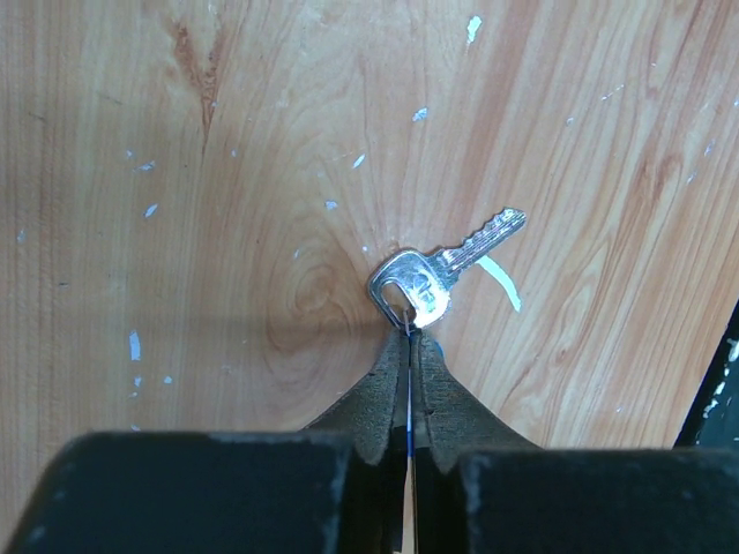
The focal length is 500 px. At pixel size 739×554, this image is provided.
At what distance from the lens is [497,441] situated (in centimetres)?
7.3

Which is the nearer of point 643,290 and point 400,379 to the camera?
point 400,379

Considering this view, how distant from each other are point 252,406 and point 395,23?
0.116 metres

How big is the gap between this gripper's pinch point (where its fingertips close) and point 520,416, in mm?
62

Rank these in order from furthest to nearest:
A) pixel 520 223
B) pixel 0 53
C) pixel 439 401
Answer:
pixel 520 223 > pixel 0 53 > pixel 439 401

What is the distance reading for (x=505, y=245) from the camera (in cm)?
15.5

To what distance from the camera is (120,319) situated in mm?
138

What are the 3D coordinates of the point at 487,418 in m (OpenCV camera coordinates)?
(0.020, 0.024, 0.083)

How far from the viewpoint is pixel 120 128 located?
4.87 inches

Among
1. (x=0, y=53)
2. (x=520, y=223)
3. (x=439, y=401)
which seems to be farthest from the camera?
(x=520, y=223)

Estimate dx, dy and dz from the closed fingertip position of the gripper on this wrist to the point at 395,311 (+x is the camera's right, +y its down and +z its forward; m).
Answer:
(-0.004, -0.008, 0.006)

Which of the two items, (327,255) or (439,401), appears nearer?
(439,401)

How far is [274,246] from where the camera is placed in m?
0.140

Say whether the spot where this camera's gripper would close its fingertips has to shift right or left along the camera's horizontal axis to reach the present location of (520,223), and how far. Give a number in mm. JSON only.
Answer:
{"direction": "right", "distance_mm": 35}

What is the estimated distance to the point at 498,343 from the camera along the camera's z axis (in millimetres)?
167

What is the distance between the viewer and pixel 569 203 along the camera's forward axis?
0.507 ft

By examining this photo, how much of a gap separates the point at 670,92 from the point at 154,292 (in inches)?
6.49

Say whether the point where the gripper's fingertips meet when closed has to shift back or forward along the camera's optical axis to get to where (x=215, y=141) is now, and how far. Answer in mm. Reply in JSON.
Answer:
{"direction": "back", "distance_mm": 20}

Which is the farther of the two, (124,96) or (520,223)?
(520,223)

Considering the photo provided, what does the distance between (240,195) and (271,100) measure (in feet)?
0.083

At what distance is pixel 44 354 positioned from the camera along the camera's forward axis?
138mm

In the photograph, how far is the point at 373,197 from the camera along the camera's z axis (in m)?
0.141

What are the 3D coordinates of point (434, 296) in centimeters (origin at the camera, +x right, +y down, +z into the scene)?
(2.0, 0.6, 15.3)

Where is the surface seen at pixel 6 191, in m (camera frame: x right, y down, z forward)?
(-0.084, -0.020, 0.123)

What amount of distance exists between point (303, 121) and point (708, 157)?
5.35 inches

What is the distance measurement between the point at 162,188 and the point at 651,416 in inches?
7.77

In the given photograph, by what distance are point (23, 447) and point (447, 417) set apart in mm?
126
